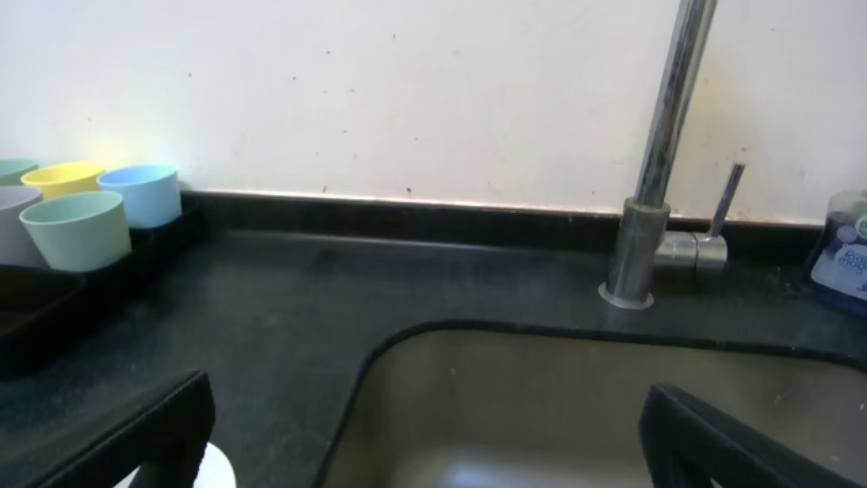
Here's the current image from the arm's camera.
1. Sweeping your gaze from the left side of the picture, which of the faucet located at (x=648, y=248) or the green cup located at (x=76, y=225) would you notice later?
the faucet
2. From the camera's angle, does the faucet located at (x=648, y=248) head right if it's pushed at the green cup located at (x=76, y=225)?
no
